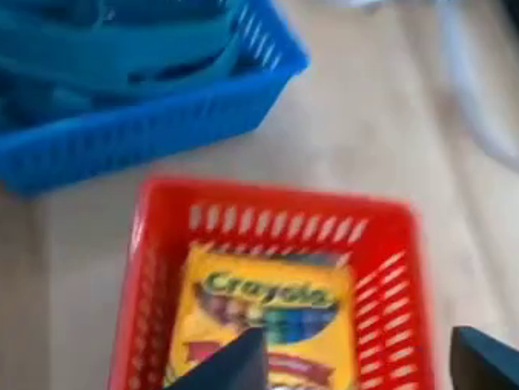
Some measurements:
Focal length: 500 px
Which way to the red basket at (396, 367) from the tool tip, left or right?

Easy: right.

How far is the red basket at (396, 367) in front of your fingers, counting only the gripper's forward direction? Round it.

Approx. 8 cm.

